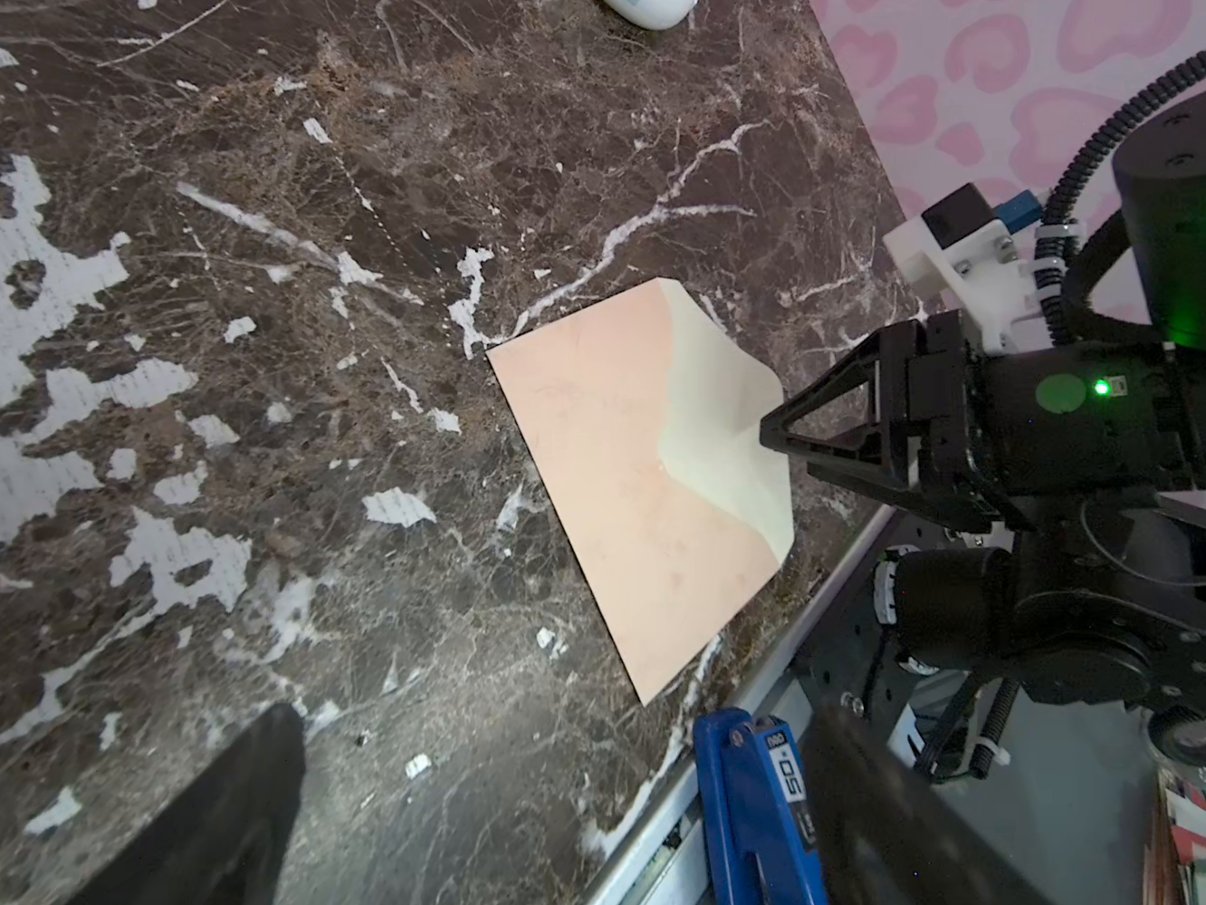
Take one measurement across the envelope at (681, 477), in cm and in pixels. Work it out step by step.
Actual size ~ 16.1 cm
Edge pixels: (603, 301), (739, 608)
Size in the image = sqrt((739 - 603)**2 + (608 - 301)**2) = 336 px
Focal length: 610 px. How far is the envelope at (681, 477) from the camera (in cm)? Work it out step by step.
Depth = focal length * actual size / size in the image = 610 * 16.1 / 336 = 29.2 cm
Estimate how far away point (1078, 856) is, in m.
0.426
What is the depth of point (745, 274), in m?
0.382
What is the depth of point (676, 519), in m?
0.300
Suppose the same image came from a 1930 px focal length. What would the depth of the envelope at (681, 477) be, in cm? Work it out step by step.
Depth = focal length * actual size / size in the image = 1930 * 16.1 / 336 = 92.5 cm
